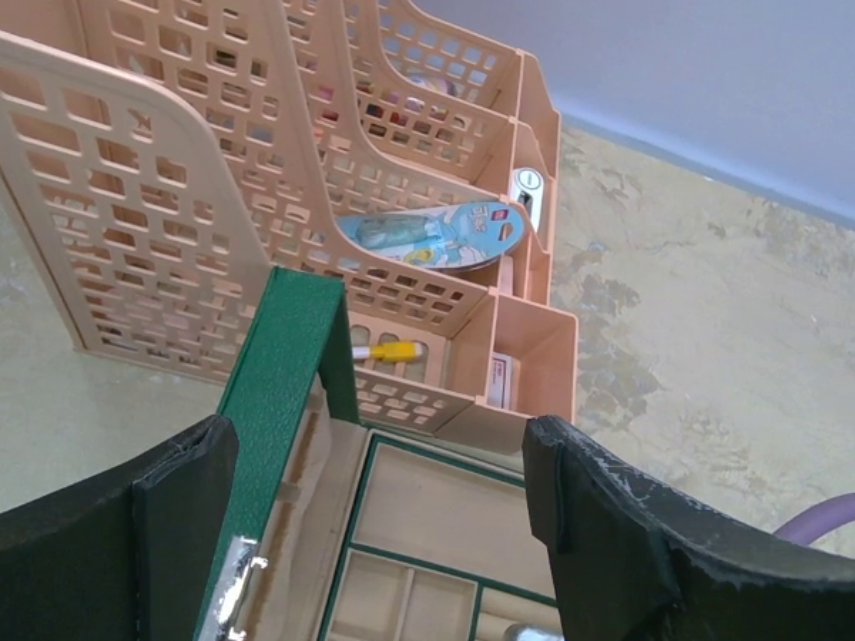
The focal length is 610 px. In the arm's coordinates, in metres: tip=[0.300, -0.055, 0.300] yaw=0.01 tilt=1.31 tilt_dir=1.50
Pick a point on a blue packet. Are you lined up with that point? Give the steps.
Blue packet: at (449, 238)
Going straight down, the gripper lands at: (289, 537)
Offset right in the picture ≈ 0.092 m
Offset up in the picture ≈ 0.206 m
Picture right, in the arm's axes = (cos(yaw), sin(yaw)) = (cos(0.01), sin(0.01)) = (1.000, 0.010)
Picture up, in the arm's axes = (-sin(yaw), cos(yaw)) = (-0.010, 1.000)
Move = offset right * picture right + offset up * picture up = 0.092 * (1.000, 0.010) + 0.206 * (-0.010, 1.000) = (0.090, 0.207) m
New position = tip + move = (0.300, -0.055) + (0.090, 0.207) = (0.390, 0.152) m
Distance to move = sqrt(0.090^2 + 0.207^2) = 0.226 m
Lined up (within 0.02 m)? 0.226 >= 0.02, so no
